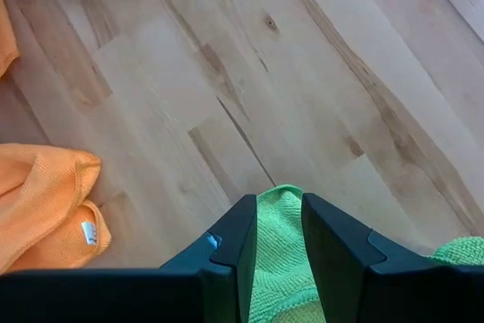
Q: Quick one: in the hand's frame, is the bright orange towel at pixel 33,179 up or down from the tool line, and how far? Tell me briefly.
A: You'd move 5.4 cm down.
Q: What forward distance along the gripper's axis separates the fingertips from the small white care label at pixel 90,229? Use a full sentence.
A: Measured along the approach axis, the fingertips are short of the small white care label at pixel 90,229 by 13.6 cm.
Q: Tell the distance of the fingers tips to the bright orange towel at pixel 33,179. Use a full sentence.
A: The bright orange towel at pixel 33,179 is located 26.4 cm from the end effector's fingertips.
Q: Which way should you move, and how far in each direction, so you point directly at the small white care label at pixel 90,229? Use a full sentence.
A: For a straight-on approach to the small white care label at pixel 90,229, shift the end effector 16.8 cm left and 10.1 cm down.
